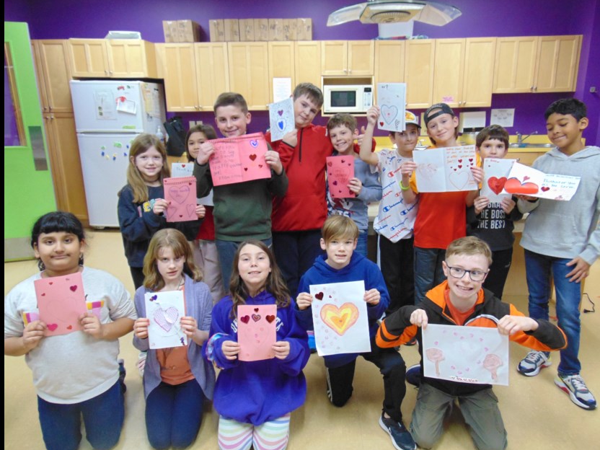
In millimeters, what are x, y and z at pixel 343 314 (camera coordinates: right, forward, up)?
(184, 1685, -377)

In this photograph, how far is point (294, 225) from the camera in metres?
2.27

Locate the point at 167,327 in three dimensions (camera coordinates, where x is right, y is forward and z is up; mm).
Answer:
(-536, 1650, -414)

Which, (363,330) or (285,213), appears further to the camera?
(285,213)

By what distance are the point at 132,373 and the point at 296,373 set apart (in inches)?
44.1

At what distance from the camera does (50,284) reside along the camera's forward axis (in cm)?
152

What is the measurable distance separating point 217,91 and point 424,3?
336 cm

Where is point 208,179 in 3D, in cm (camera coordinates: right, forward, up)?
(-47, 211, 23)

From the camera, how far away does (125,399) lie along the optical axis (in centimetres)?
209

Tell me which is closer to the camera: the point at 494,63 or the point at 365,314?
the point at 365,314

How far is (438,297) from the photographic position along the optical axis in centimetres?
167

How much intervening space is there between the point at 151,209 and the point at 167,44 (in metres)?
3.60

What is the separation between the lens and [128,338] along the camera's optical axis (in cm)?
268

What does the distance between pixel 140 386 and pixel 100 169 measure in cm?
355

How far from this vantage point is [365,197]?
2287 mm

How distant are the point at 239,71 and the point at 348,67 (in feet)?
4.38

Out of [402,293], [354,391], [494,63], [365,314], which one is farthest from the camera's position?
[494,63]

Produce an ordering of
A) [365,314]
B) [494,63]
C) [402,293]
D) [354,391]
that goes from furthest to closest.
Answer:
1. [494,63]
2. [402,293]
3. [354,391]
4. [365,314]

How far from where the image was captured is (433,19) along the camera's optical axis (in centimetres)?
253

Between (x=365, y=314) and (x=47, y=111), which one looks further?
(x=47, y=111)

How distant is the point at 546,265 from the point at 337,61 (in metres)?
3.69

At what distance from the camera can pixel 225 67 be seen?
4.98 metres

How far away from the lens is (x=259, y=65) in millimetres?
4961
